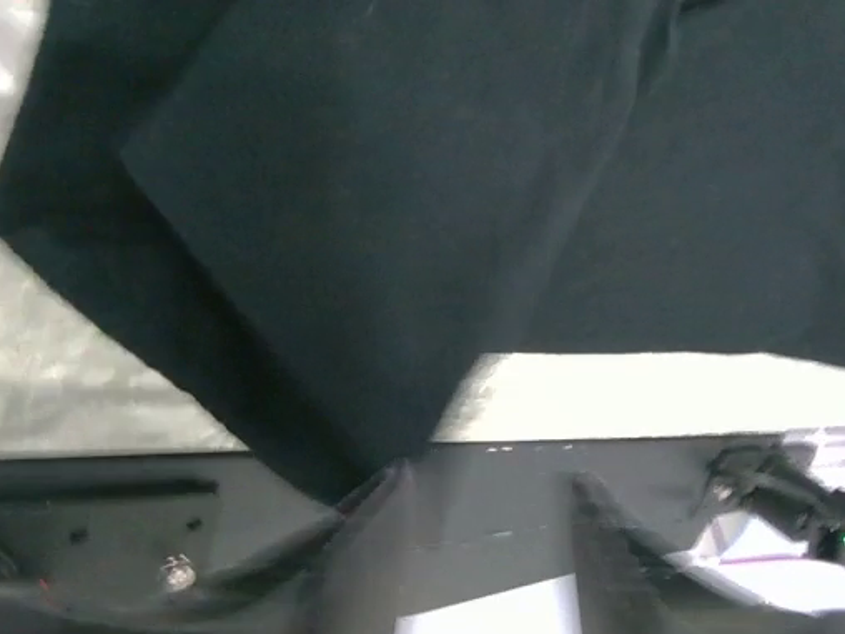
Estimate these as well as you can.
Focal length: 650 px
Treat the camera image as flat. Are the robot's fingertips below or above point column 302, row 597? above
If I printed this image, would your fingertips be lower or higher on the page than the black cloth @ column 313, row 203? lower
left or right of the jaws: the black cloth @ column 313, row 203 left
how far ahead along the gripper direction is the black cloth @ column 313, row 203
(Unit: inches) 4.1 in
